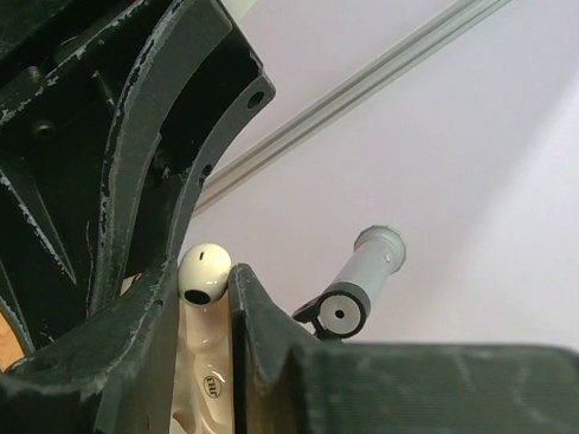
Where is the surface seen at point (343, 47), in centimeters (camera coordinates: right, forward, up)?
(7.7, 75.0, 24.6)

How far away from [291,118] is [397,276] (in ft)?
1.02

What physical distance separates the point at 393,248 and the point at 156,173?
33.7 centimetres

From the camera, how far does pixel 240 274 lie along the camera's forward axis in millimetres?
132

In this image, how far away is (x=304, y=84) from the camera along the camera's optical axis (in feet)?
2.55

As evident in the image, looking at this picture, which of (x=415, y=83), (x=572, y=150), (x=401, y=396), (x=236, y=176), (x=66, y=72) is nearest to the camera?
(x=401, y=396)

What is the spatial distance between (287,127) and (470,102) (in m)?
0.27

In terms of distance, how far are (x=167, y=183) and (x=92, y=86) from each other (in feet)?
0.14

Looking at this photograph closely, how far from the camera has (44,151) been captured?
5.59 inches

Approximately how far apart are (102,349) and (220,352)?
0.207 ft

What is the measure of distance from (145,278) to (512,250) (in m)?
0.57

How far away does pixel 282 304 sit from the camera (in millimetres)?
737

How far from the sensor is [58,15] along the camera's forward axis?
0.13 metres

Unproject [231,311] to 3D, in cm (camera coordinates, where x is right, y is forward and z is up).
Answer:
(-1.3, 11.1, -2.1)

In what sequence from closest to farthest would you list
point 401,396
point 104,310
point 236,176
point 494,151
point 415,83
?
point 401,396 < point 104,310 < point 494,151 < point 415,83 < point 236,176

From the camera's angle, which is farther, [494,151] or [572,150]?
[494,151]

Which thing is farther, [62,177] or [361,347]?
[62,177]

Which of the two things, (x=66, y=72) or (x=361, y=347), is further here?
(x=66, y=72)

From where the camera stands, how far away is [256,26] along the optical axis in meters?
0.67

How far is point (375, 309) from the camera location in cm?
66.8

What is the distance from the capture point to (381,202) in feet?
2.36

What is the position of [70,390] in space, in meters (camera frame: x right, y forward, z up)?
(-0.020, 0.045, -0.016)

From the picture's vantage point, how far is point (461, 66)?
73.7cm
